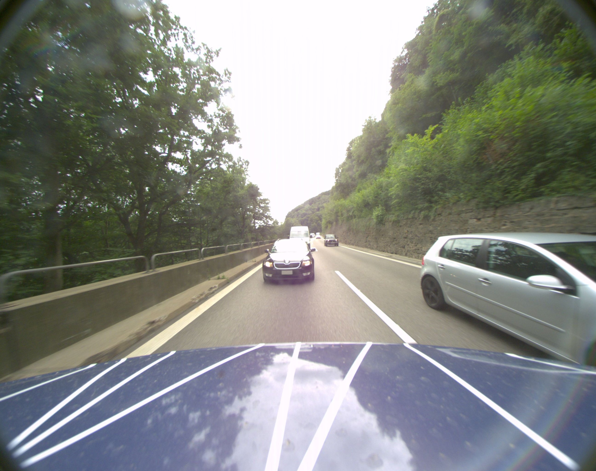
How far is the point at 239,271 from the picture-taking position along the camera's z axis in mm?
9720

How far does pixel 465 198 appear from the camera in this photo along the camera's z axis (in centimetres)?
837

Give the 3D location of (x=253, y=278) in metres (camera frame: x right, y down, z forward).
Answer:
(-1.90, 1.67, 8.67)

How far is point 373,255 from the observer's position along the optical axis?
15.6 m

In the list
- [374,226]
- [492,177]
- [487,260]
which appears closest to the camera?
[487,260]

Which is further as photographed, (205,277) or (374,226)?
(374,226)

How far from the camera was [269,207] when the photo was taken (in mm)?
56996

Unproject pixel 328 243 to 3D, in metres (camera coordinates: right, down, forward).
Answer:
(4.27, 0.84, 30.10)

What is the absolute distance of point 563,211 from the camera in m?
5.19

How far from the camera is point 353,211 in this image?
28993 mm

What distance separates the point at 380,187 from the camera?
18.7 m

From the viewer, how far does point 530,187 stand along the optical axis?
6029 mm

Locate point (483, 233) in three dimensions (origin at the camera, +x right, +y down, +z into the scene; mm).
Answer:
(6469, -141, 7336)

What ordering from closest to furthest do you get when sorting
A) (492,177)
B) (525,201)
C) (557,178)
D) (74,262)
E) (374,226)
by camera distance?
(557,178), (525,201), (492,177), (74,262), (374,226)

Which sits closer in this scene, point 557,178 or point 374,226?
point 557,178

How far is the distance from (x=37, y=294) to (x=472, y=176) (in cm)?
1725

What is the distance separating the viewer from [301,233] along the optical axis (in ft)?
74.2

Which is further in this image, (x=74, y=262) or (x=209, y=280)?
(x=74, y=262)

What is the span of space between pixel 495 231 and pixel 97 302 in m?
10.4

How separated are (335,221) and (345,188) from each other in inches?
765

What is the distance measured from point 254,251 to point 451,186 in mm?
11712

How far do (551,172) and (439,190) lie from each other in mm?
4526

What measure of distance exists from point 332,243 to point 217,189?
16.6 metres
